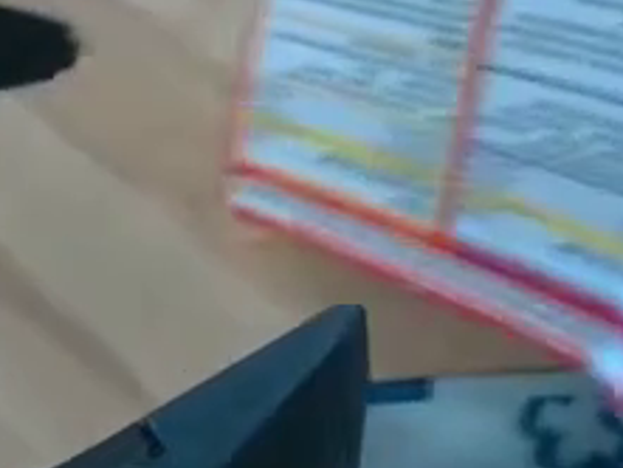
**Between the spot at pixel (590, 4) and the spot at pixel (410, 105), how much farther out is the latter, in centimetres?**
About 2.9 cm

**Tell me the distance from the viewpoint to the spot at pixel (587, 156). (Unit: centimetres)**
About 13.8 cm

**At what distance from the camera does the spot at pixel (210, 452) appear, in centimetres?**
About 7.3 cm

